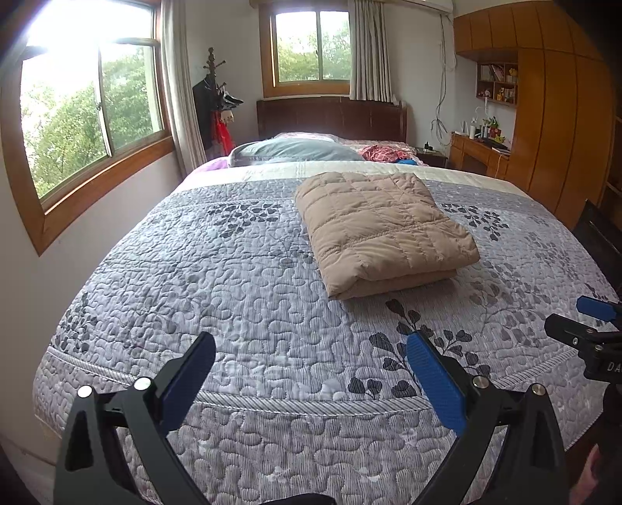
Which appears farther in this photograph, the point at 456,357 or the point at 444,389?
the point at 456,357

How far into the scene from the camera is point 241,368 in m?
0.26

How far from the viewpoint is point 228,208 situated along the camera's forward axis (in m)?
0.57

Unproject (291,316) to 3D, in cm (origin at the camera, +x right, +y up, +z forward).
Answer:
(-2.6, -6.9, 31.7)

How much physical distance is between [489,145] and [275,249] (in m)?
2.75

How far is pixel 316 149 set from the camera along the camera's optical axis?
1084 millimetres

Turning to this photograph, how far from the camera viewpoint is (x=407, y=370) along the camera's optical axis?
0.806ft

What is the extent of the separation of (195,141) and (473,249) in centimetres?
219.3

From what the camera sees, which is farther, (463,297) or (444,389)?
(463,297)

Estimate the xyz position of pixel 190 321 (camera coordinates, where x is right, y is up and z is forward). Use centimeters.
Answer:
(-17.5, -8.1, 31.0)

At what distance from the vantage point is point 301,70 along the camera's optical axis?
2.19 m

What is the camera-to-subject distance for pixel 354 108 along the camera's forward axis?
7.578 feet

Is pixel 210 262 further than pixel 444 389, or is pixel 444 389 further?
pixel 210 262

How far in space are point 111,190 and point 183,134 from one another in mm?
865

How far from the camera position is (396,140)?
8.090 feet

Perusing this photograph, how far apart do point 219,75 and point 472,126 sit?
314.1 centimetres

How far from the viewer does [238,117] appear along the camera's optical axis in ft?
8.02
